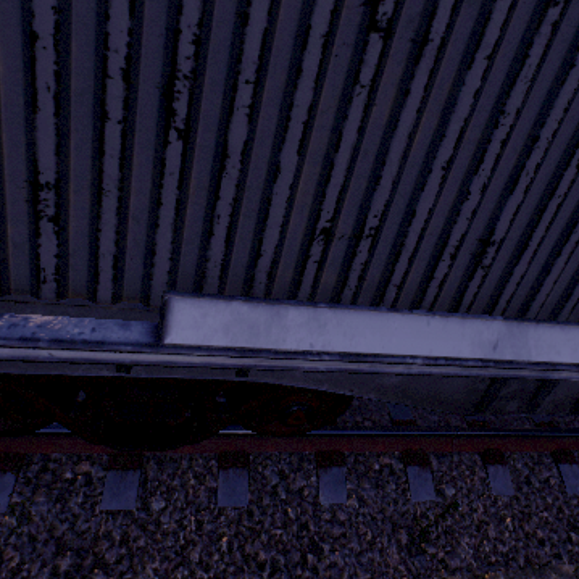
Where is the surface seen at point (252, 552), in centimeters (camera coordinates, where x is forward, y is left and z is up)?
(397, 22, -178)

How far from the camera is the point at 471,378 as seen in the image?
3.84 metres

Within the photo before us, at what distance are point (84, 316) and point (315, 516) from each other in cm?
230

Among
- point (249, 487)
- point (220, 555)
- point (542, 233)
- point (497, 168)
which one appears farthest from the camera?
point (249, 487)

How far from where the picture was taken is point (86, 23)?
2.19 m

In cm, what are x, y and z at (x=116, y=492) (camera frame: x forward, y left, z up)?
(405, 116, -136)

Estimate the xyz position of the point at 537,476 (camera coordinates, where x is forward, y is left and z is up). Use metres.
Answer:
(4.77, -2.29, -1.68)

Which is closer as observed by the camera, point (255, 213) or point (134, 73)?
point (134, 73)

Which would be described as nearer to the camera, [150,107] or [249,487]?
[150,107]

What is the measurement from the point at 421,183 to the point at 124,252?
1.69m

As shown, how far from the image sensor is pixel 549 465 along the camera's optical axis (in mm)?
4866

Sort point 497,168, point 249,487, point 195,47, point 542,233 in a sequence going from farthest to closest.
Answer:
point 249,487
point 542,233
point 497,168
point 195,47

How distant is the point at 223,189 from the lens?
2.73m

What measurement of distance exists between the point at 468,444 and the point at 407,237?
2.61 m

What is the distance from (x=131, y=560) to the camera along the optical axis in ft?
12.5

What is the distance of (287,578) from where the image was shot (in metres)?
3.91

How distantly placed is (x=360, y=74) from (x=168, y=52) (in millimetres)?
890

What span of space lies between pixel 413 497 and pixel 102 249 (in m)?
3.16

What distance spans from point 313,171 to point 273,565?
2786 millimetres

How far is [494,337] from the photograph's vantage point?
354 centimetres

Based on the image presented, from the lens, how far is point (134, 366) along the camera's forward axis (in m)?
3.39

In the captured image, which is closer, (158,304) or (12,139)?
(12,139)

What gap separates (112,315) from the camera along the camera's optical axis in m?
3.20
